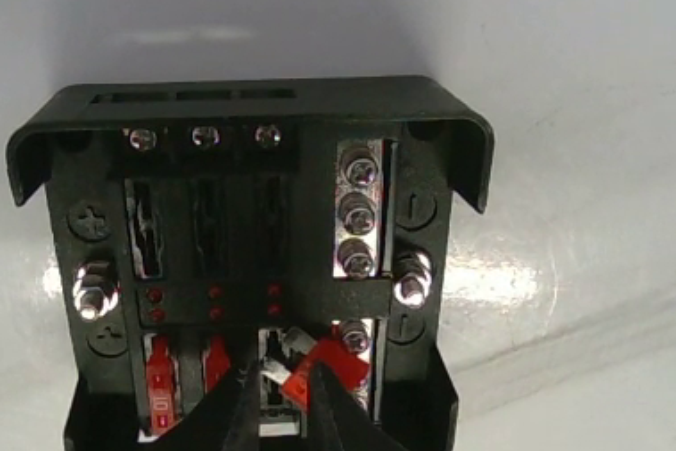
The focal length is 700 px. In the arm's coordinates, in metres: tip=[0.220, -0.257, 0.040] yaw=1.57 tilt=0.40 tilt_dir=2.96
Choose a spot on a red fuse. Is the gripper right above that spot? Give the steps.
Red fuse: at (161, 368)
Where the gripper would land: (251, 343)
Offset right in the image ≈ -0.021 m
Offset up in the image ≈ -0.006 m
Image right, in the arm's axes = (cos(yaw), sin(yaw)) = (cos(1.57), sin(1.57)) = (0.001, 1.000)
Image up, in the arm's axes = (-sin(yaw), cos(yaw)) = (-1.000, 0.001)
Move = offset right × image right + offset up × image up = -0.021 × (0.001, 1.000) + (-0.006) × (-1.000, 0.001) = (0.006, -0.021) m
New position = tip + move = (0.220, -0.257) + (0.006, -0.021) = (0.226, -0.278) m
Length of the move = √(0.006² + (-0.021)²) = 0.022 m
Lined up (within 0.02 m)? 0.022 ≥ 0.02, so no
